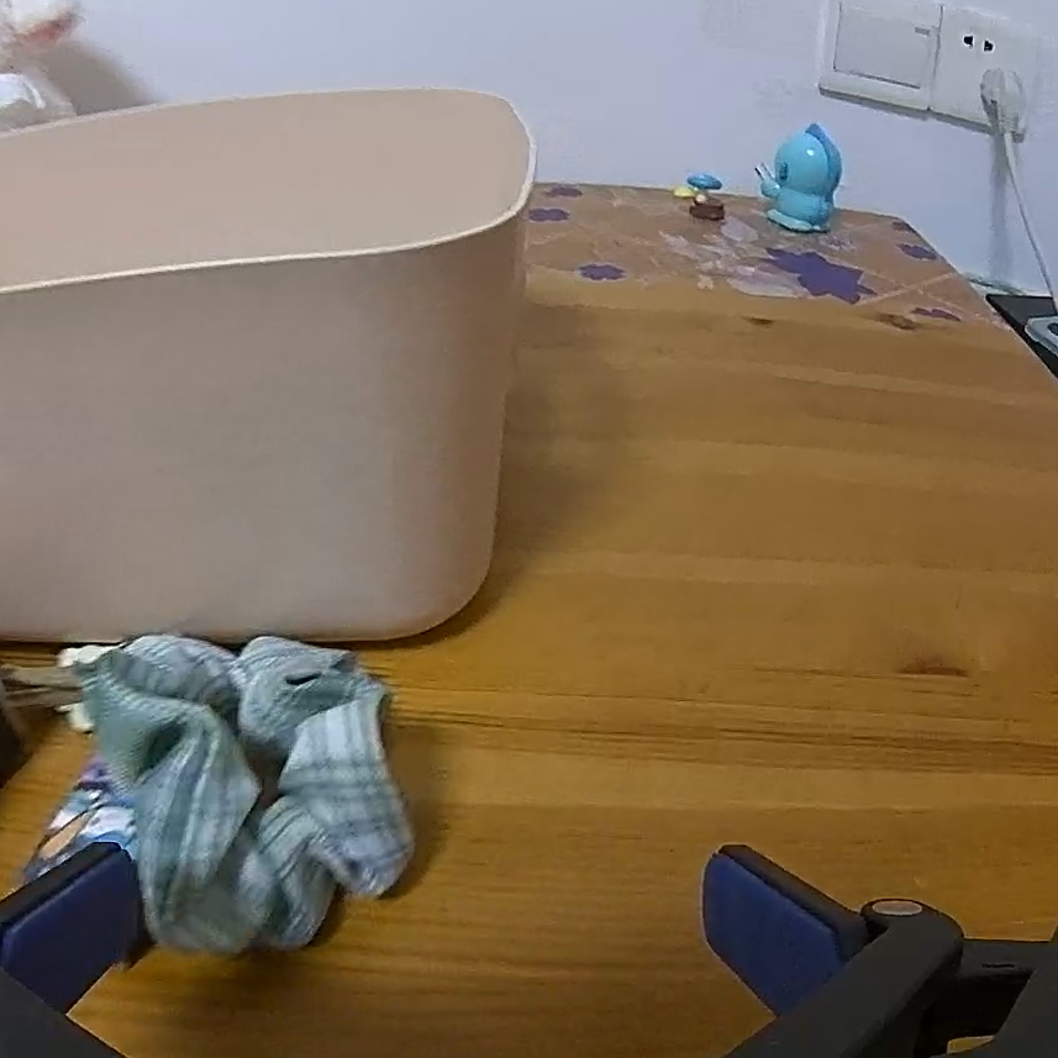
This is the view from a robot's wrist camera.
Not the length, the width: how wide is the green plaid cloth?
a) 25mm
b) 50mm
b) 50mm
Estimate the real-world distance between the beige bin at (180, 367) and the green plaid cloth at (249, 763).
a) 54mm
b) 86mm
b) 86mm
